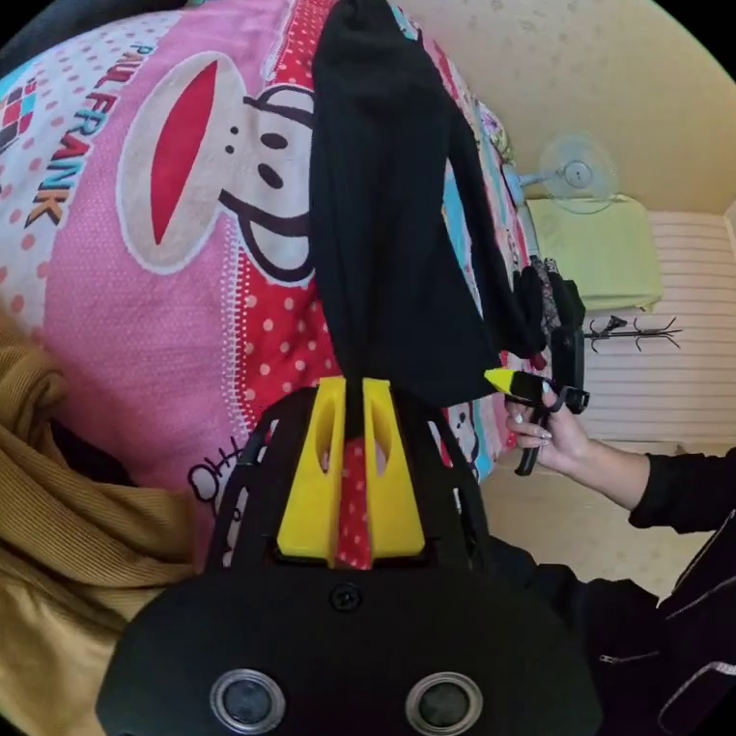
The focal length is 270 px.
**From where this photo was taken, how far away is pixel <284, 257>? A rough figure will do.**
17cm.

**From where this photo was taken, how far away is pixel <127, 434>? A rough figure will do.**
10cm.

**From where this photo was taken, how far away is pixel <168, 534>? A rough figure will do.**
7cm.

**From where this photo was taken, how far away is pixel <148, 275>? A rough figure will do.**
10cm.

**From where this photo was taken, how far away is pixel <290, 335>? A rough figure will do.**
17cm.

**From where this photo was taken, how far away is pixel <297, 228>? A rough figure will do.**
17cm.

